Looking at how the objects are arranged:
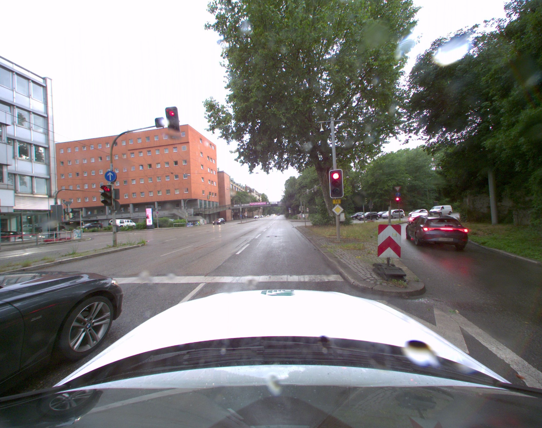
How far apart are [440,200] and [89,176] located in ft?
352

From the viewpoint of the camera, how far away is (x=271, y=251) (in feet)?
27.6

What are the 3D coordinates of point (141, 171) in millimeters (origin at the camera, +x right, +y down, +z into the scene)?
(-38888, -11905, 58931)

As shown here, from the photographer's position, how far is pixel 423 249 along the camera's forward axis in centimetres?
864

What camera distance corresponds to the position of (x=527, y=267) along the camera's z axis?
19.6ft

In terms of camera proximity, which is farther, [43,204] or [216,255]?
[43,204]

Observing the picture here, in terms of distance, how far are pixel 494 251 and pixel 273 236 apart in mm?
11029

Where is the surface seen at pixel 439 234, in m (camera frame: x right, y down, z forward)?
(6.87, 0.89, 8.47)

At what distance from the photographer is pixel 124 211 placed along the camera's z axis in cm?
6335

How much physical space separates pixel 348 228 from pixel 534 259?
10142 mm

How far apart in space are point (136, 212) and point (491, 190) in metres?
75.9

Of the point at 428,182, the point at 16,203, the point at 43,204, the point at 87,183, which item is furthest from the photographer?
the point at 87,183

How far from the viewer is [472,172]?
19489 millimetres

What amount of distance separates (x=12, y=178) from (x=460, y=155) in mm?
42287

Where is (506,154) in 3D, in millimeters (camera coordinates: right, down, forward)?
(8599, -2138, 7528)

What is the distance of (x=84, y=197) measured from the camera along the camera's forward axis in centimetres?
6226

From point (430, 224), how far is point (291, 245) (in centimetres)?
610

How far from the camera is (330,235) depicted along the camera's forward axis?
1254 centimetres

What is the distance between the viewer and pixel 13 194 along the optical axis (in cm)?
1776

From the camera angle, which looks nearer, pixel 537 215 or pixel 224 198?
pixel 537 215

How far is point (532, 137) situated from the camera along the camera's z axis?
6.05 metres

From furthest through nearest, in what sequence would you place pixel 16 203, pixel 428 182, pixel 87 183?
1. pixel 87 183
2. pixel 428 182
3. pixel 16 203

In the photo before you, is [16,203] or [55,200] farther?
[55,200]
